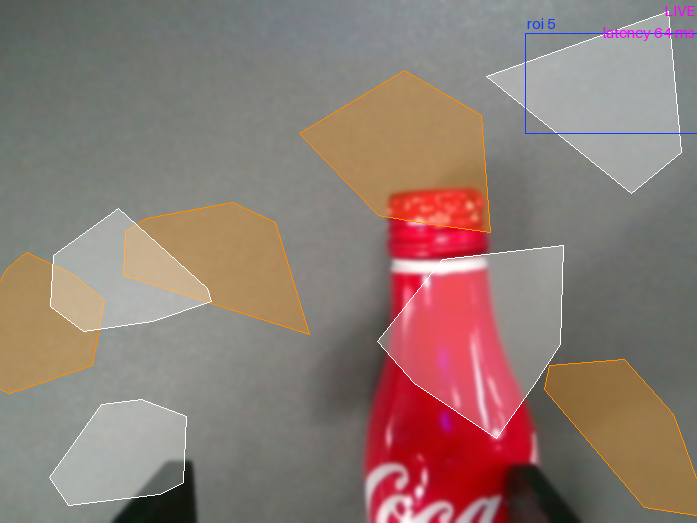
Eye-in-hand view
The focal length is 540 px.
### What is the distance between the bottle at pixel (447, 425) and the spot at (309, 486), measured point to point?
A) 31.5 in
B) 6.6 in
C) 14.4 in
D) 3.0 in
D

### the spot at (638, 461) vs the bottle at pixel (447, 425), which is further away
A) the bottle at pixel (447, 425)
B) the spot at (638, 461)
B

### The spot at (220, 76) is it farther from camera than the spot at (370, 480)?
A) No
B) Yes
B

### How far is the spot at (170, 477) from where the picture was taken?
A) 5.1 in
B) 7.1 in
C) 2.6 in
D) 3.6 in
A

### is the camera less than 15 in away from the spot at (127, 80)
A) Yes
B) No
A

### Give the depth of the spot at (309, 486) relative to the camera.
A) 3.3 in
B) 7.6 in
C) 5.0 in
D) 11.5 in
B

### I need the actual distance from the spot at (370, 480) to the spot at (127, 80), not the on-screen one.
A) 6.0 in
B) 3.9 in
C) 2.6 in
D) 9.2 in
A

